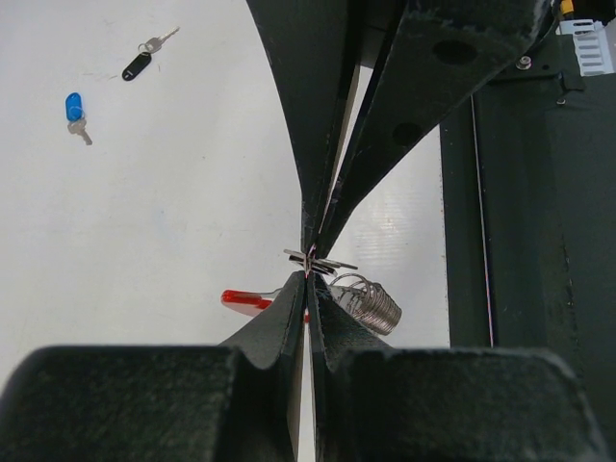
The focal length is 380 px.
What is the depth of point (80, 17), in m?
0.55
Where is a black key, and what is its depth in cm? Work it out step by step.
Location: (140, 63)
Edge pixels: (123, 79), (149, 53)
Span in the image = sqrt((149 - 123)**2 + (79 - 53)**2) = 37 px
Physical span ~ 4.8 cm
Depth = focal length * physical span / span in the image = 380 * 4.8 / 37 = 49.3 cm
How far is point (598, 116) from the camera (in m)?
0.35
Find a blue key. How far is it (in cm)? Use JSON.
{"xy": [73, 100], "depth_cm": 49.4}
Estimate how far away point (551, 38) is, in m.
0.38
